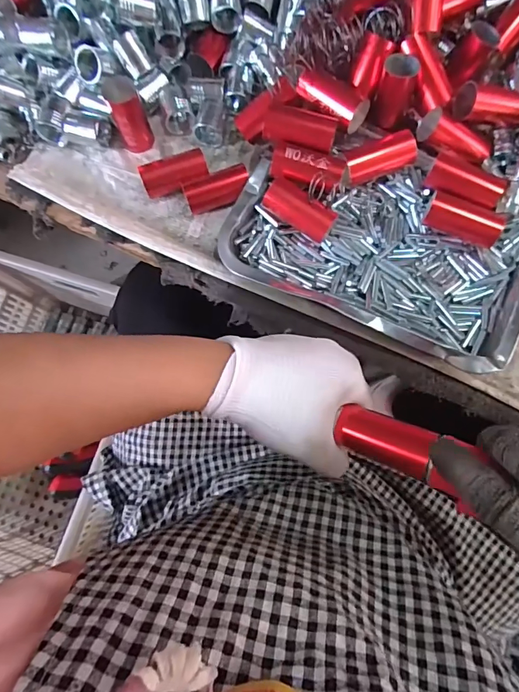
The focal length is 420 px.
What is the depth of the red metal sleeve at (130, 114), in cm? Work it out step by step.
Endpoints: (113, 75), (144, 152)
Real size: about 7.6 cm
Apparent size = sqrt((144 - 113)^2 + (152 - 75)^2) = 83 px
Distance = focal length * real size / apparent size = 420 * 7.6 / 83 = 38.5 cm
